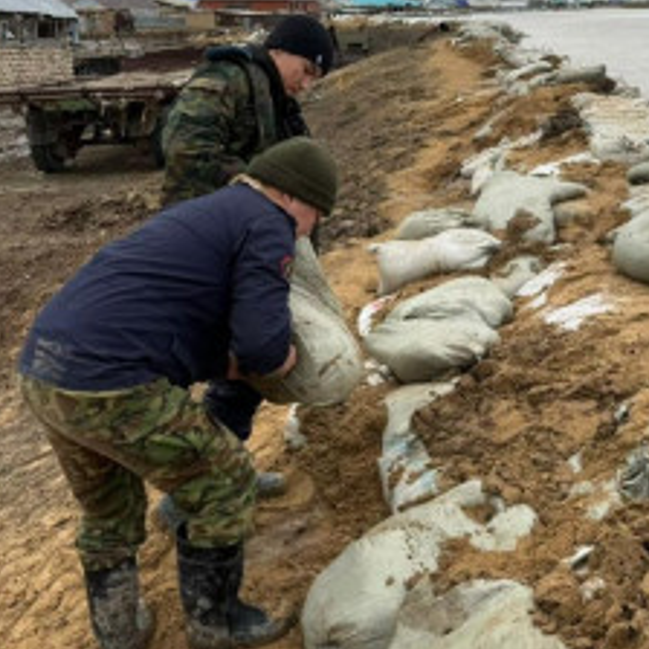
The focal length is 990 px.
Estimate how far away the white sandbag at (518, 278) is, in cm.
440.2
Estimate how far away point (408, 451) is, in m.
2.925
